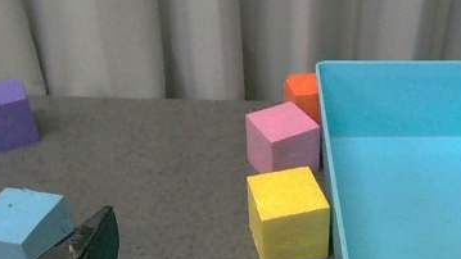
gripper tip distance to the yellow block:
0.34 m
